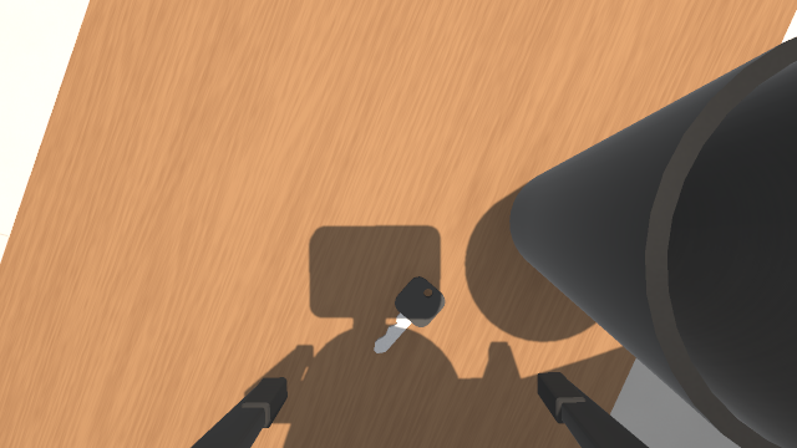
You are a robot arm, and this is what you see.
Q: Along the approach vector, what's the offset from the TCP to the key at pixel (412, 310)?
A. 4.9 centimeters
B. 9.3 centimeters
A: A. 4.9 centimeters
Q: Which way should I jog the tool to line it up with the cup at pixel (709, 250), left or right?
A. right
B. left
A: A. right
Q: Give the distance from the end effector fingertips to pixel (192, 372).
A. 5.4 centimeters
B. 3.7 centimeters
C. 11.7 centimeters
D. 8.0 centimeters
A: C. 11.7 centimeters
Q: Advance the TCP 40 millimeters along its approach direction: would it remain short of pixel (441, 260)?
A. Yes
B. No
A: A. Yes
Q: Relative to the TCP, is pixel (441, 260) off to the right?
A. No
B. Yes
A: B. Yes
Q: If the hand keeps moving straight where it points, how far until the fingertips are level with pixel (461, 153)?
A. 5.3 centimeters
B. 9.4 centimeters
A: A. 5.3 centimeters
